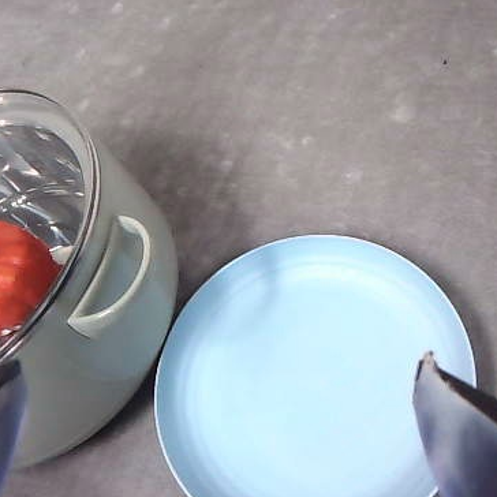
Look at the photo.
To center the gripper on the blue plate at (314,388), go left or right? right
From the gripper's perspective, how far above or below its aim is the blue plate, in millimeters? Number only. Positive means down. 149
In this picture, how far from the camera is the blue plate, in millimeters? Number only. 395
